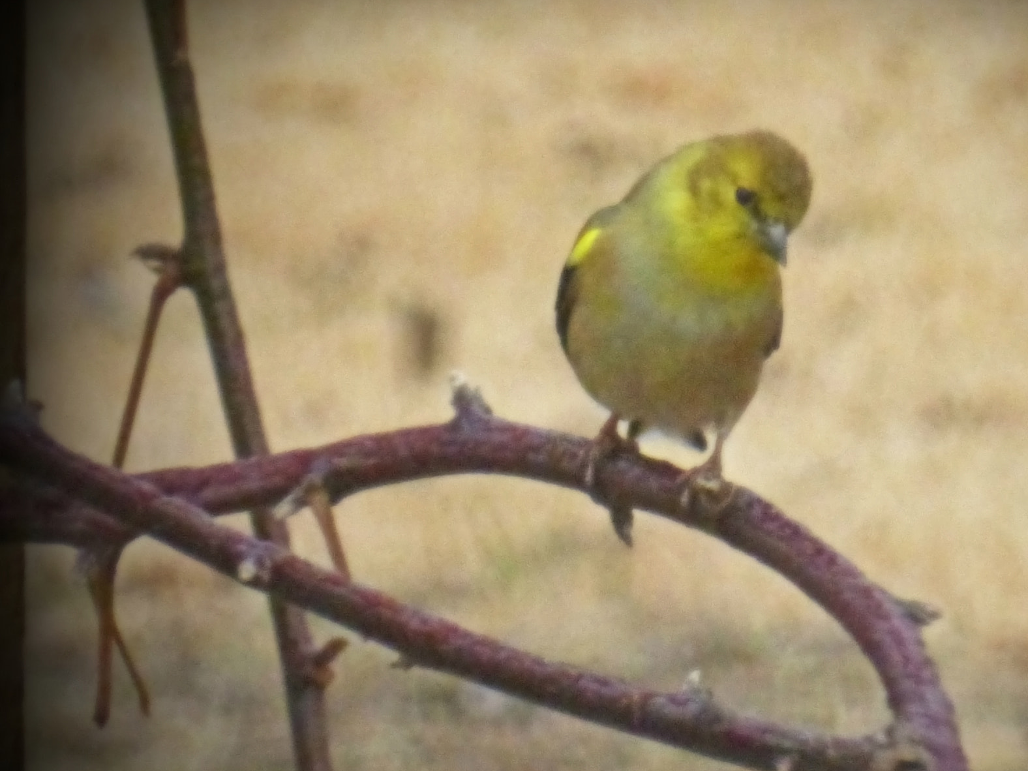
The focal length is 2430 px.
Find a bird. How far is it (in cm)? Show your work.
Location: (684, 299)
Endpoints: (620, 535), (736, 134)
Span in pixels = sqrt((736 - 620)**2 + (535 - 134)**2) = 417 px
Actual span ~ 10.5 cm
Distance from the camera = focal length * actual span / span in pixels = 2430 * 10.5 / 417 = 61.2 cm
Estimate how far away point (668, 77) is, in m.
0.82
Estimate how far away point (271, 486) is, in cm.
44.7
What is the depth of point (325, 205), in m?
0.85
